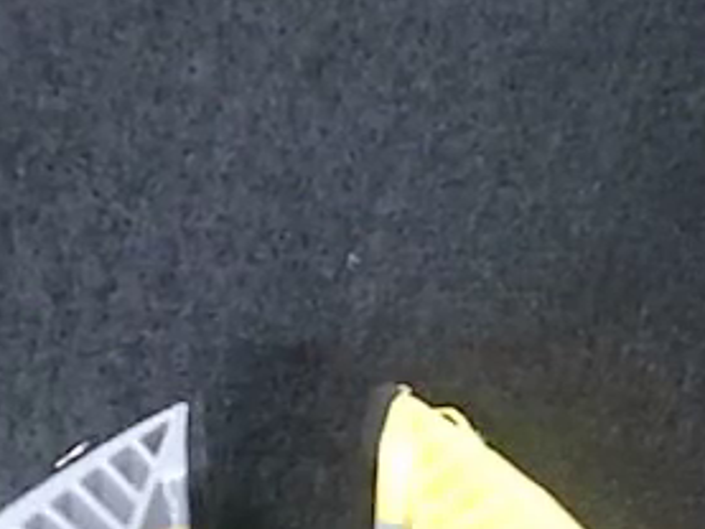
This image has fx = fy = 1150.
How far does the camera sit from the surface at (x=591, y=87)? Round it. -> about 6 in
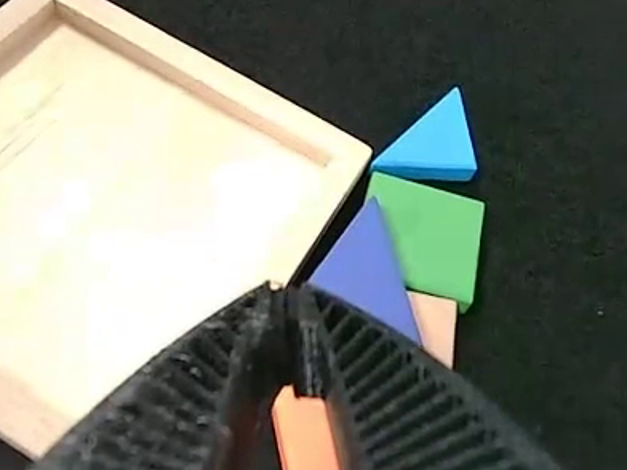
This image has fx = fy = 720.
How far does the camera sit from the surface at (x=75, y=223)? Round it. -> about 8 in
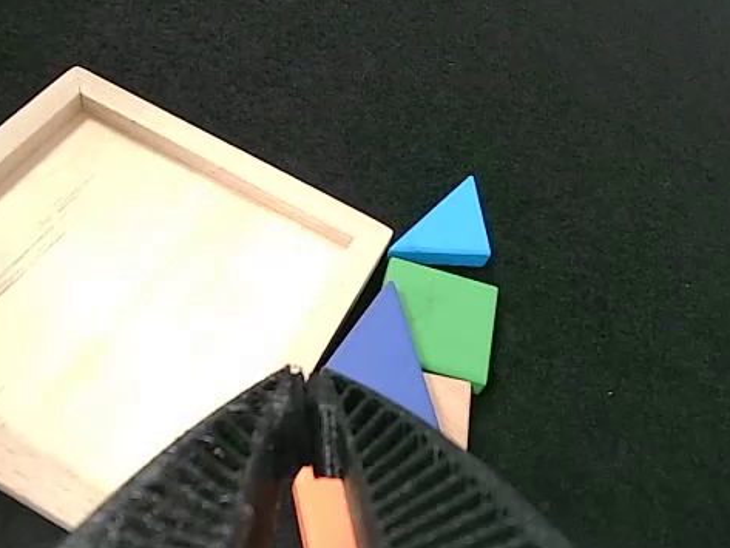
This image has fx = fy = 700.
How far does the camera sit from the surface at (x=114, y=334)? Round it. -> about 8 in
